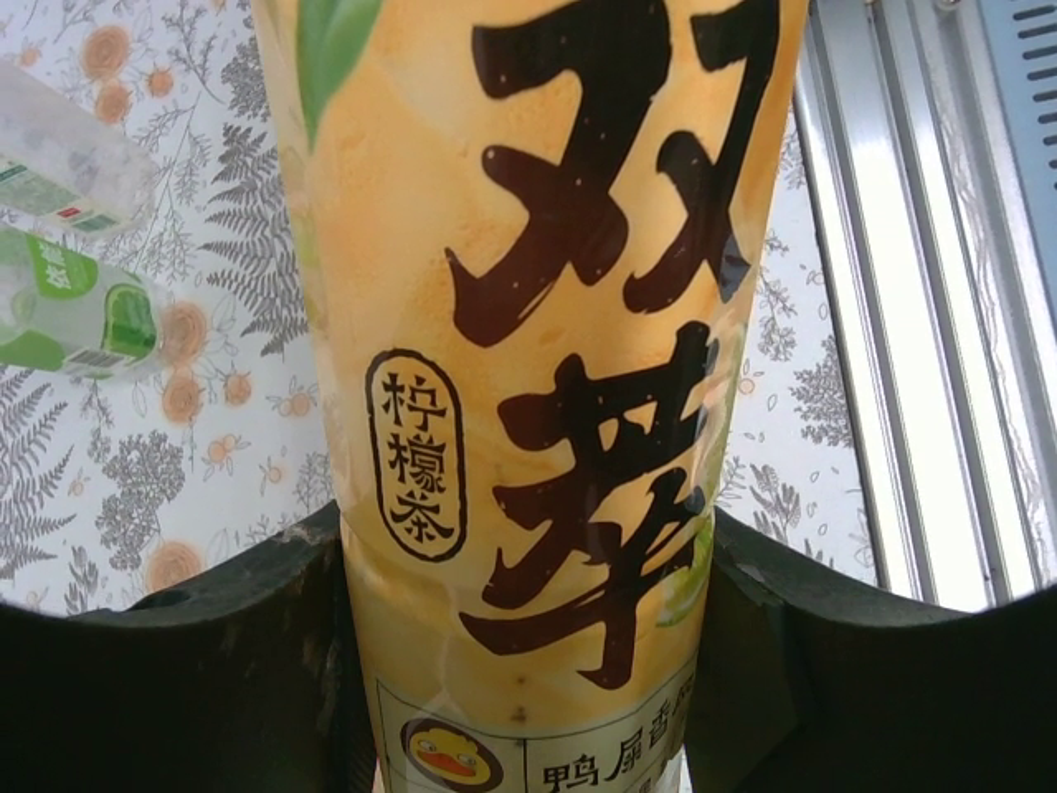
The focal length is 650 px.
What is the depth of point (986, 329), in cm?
29.8
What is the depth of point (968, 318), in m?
0.30
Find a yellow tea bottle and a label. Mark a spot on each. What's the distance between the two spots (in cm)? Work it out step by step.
Yellow tea bottle: pixel (530, 182), depth ≈ 5.3 cm
Label: pixel (438, 755), depth ≈ 8.8 cm
Offset across the image ≈ 6.8 cm
Depth offset = 8.8 − 5.3 = 3.5 cm
Distance = √(offset across the image² + depth offset²) = √(6.8² + 3.5²) = 7.6 cm
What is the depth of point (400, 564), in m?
0.08
